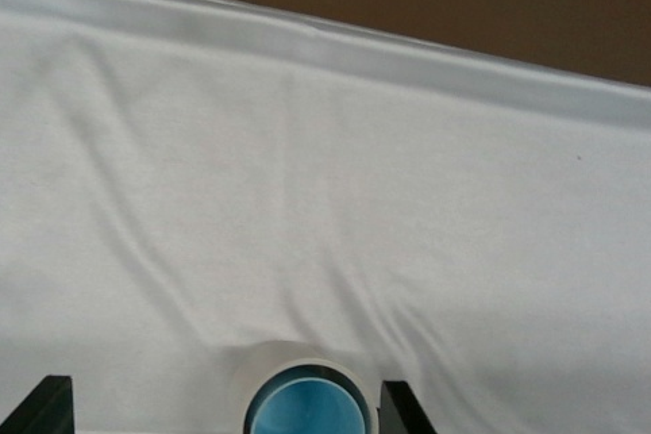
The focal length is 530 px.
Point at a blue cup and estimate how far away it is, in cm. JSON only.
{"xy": [305, 419], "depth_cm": 41.0}
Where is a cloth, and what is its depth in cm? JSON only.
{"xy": [114, 183], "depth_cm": 41.0}
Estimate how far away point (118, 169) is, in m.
0.41
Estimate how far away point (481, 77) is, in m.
0.47
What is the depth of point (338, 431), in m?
0.37
